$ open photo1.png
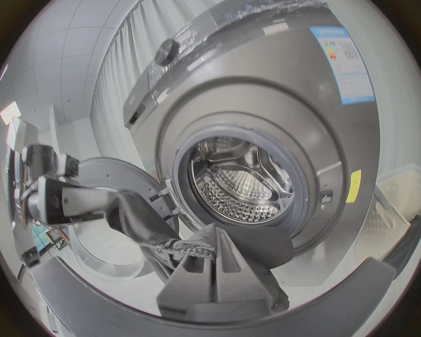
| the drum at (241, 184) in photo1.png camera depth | 56.1 cm |
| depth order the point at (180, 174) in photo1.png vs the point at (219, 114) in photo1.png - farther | the point at (180, 174) in photo1.png |
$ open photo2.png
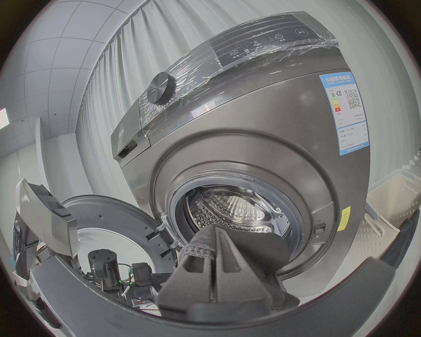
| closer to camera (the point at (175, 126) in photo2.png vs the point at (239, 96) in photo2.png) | the point at (239, 96) in photo2.png |
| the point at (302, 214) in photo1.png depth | 16.6 cm |
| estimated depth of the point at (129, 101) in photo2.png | 85.9 cm |
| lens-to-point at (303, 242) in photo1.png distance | 18.2 cm |
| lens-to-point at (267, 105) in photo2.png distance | 12.8 cm |
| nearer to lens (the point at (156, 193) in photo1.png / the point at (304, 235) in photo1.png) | the point at (304, 235) in photo1.png |
